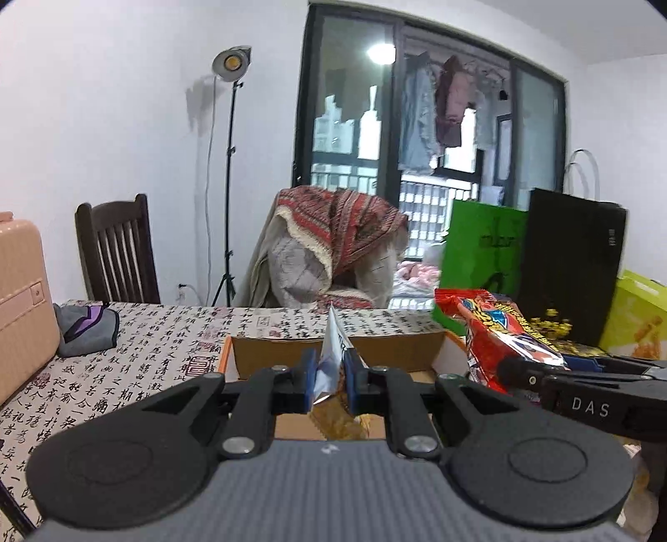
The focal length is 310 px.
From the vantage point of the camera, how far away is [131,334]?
49.4 cm

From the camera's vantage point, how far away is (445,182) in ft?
11.67

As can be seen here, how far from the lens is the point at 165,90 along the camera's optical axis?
1052mm

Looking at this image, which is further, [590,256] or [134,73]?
[134,73]

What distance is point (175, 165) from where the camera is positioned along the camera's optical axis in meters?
1.33

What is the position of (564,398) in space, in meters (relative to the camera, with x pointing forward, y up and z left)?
(0.113, -0.060, -0.115)

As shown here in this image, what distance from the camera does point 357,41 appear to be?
1.70 meters

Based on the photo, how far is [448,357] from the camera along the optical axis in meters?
0.44

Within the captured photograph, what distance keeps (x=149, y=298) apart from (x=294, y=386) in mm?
1148

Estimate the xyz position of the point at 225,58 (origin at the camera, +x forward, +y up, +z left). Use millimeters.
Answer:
(1229, 1109, 536)

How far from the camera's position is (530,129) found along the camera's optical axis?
2102 millimetres

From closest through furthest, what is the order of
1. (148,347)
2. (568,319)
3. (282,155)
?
(148,347) → (568,319) → (282,155)

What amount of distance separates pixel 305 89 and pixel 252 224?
940mm

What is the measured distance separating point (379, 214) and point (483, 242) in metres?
0.66

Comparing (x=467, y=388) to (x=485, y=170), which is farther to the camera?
(x=485, y=170)

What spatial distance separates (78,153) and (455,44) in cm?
270.7

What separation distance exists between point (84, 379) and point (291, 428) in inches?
12.79

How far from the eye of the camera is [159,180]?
3.853ft

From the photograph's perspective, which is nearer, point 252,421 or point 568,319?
point 252,421

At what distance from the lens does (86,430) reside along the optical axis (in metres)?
0.05

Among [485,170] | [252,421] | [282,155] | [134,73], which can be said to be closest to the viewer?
[252,421]

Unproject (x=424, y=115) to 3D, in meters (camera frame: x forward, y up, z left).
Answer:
(2.335, 1.389, -0.797)

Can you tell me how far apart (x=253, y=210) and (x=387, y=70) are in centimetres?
133.3
